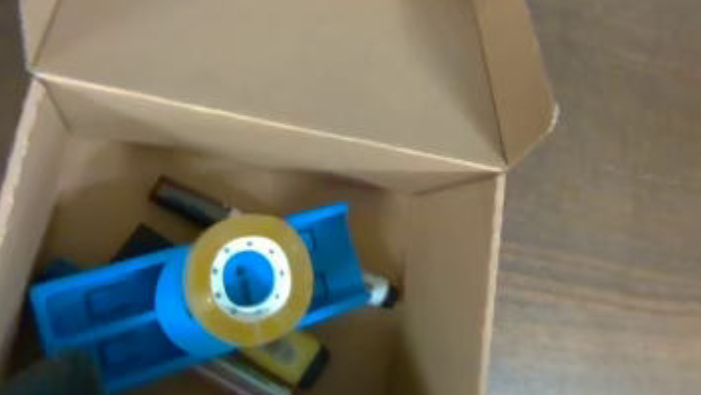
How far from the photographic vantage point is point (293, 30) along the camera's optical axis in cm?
29.1

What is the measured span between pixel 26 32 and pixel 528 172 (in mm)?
289

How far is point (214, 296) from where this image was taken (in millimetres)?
286

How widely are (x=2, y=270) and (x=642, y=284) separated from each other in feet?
1.210

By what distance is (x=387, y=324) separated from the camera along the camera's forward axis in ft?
1.206

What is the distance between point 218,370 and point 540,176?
0.735ft

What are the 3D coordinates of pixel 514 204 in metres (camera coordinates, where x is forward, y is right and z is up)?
(0.400, 0.104, -0.004)

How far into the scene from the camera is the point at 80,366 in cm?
9.7

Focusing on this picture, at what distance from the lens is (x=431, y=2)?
0.339 m

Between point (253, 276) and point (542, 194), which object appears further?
point (542, 194)

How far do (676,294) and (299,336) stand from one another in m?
0.269

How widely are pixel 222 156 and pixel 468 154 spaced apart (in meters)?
0.131

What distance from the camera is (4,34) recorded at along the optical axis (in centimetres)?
32.7

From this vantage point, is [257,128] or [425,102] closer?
[257,128]

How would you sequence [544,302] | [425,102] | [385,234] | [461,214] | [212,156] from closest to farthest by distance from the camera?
1. [425,102]
2. [461,214]
3. [212,156]
4. [385,234]
5. [544,302]

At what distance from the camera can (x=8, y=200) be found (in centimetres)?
22.9

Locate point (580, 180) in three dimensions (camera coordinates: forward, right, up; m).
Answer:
(0.417, 0.154, 0.011)

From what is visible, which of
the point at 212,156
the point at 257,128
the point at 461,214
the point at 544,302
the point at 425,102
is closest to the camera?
the point at 257,128

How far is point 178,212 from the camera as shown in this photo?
33.1 cm

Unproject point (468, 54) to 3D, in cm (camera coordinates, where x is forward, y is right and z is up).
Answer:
(32.3, 6.1, 7.3)

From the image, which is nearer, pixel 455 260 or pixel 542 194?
pixel 455 260

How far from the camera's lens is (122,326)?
0.963ft
